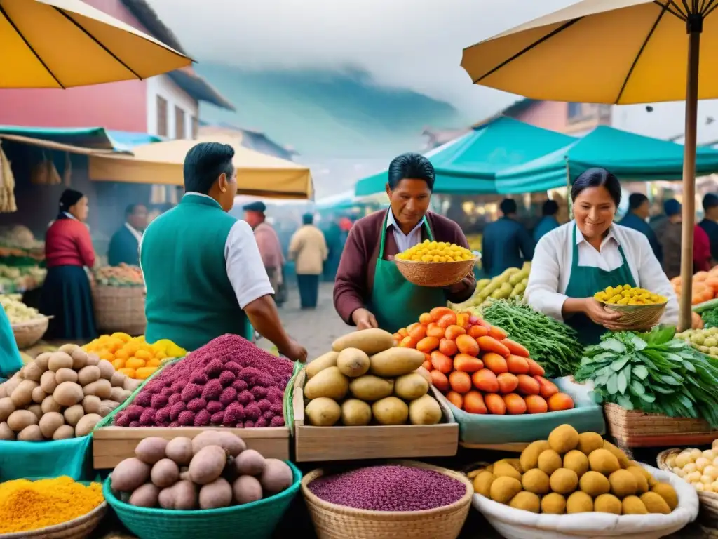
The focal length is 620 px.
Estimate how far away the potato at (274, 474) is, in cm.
194.1
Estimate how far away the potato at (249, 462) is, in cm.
190.7
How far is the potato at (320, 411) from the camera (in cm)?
216.4
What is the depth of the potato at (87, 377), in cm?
234.4
